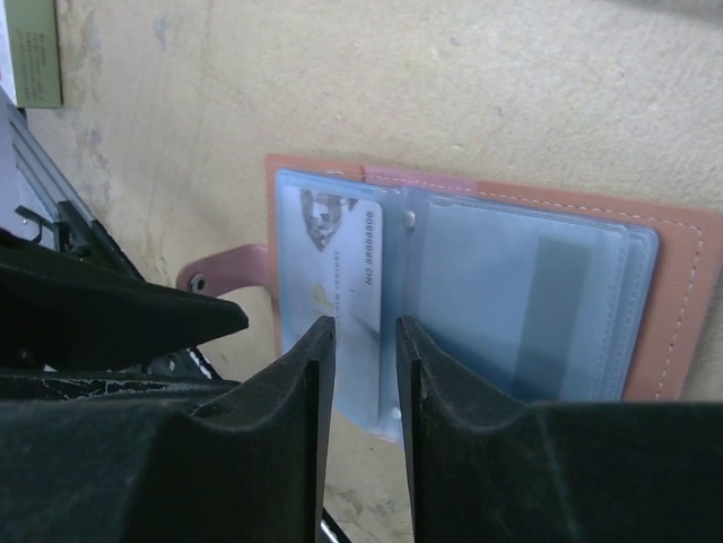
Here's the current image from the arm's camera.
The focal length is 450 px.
(1) How far does the camera sit from the spot at (585, 289)? Round it. Write numbers in words.
Solution: eleven centimetres
(2) What is the direct line distance between the spot at (585, 289) and the spot at (116, 110)? Round it. Write numbers in words.
Solution: thirty-three centimetres
(3) Find the distance between the spot at (470, 114) and the spot at (27, 289). Round it. Write numbers in words.
Solution: fifteen centimetres
(4) What depth would a depth sensor at the camera report for the spot at (563, 89)? Round it. Write numbers in words.
Solution: eleven centimetres
(5) Depth reading at the spot at (116, 110)? Round it. Write numbers in words.
Solution: thirty-one centimetres
(6) Please report the distance between the lens and the spot at (27, 289). Round it. Write numbers in words.
Solution: fourteen centimetres
